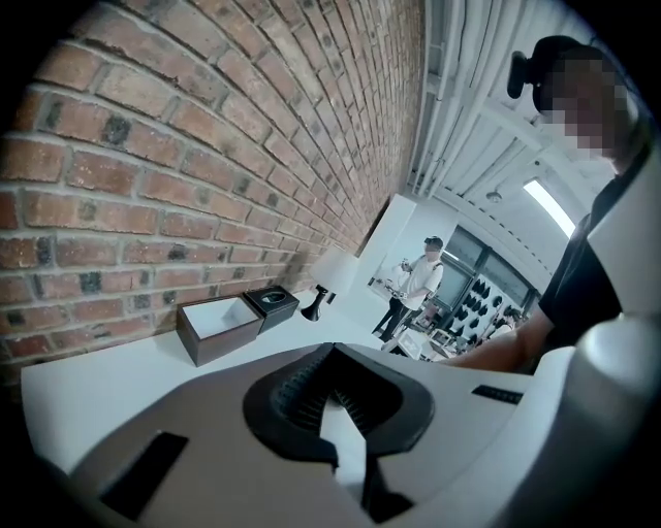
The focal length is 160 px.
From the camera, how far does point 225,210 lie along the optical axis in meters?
0.302

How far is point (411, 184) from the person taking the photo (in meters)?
2.468

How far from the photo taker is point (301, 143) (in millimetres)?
359

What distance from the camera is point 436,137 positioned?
1150 mm

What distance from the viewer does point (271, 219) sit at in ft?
1.440

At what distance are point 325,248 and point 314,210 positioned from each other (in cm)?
35.5

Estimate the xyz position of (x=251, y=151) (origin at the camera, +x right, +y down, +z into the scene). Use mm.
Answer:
(-164, -241, 267)

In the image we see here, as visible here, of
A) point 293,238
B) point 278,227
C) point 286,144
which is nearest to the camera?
point 286,144

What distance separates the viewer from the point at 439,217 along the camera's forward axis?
2.380 meters

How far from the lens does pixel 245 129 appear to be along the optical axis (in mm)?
225

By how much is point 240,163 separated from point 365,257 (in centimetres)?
158.3

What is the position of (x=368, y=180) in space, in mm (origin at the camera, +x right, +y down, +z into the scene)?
(248, -529, 901)

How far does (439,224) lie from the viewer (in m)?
2.381

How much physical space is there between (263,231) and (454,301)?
3.541 metres

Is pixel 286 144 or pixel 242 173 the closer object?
pixel 242 173

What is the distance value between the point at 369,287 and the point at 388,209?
3.190 ft

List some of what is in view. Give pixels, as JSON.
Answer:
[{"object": "person", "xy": [411, 288]}]

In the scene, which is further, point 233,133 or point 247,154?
point 247,154
